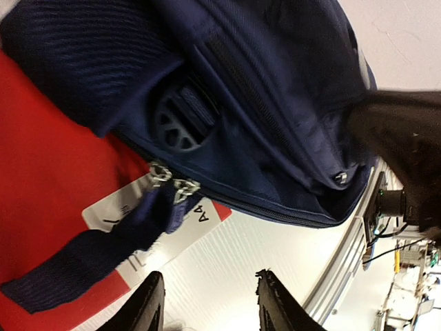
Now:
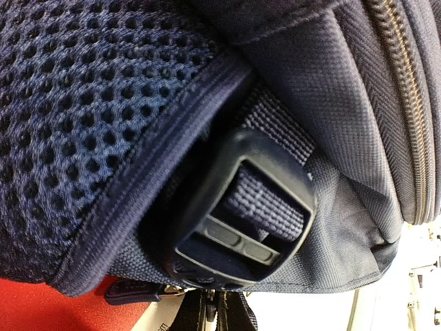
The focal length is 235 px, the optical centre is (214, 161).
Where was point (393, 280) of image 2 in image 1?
[357, 306]
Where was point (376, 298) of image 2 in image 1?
[331, 309]
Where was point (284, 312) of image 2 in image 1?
[235, 263]
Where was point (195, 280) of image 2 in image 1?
on the gripper
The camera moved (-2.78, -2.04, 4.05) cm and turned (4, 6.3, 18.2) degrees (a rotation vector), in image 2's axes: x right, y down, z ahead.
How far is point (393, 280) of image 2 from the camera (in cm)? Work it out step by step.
Same point in image 1: (357, 306)
Lens distortion: too large to triangulate
Depth by eye ≈ 37.4 cm
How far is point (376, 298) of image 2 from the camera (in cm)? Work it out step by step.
Same point in image 1: (331, 309)
Lens distortion: too large to triangulate
Depth by eye ≈ 26.9 cm
